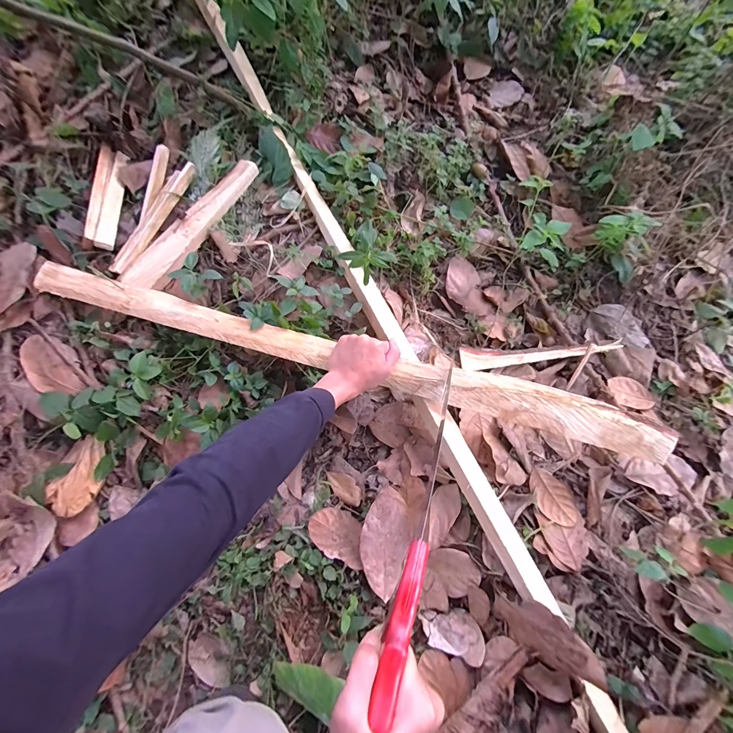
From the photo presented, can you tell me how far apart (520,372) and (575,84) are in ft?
2.452

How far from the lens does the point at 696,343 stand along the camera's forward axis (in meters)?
0.720

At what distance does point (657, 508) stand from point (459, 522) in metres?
0.348

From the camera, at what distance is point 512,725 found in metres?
0.472

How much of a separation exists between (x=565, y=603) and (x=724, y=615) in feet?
0.680

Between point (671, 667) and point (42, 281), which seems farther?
point (42, 281)

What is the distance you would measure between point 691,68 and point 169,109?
115.4 centimetres

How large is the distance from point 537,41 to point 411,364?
932 millimetres

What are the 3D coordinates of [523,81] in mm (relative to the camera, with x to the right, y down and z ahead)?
(394, -715, 867)

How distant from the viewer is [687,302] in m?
0.743

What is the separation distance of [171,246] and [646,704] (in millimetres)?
1031

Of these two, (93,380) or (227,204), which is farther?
(227,204)

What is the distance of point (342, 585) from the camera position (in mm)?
546

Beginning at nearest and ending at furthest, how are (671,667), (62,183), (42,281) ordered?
(671,667) < (42,281) < (62,183)

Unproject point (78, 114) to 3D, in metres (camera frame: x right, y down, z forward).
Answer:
(-0.586, -0.512, 0.702)

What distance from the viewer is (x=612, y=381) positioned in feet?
2.266

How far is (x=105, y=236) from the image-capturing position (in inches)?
25.55

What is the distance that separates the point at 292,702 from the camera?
486mm

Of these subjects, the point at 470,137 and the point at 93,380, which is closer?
the point at 93,380

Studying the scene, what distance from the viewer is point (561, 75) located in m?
0.833

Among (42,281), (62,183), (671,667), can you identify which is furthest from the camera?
(62,183)

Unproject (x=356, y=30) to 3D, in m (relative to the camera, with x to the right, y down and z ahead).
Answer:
(-0.024, -0.793, 0.814)

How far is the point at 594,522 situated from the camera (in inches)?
23.35
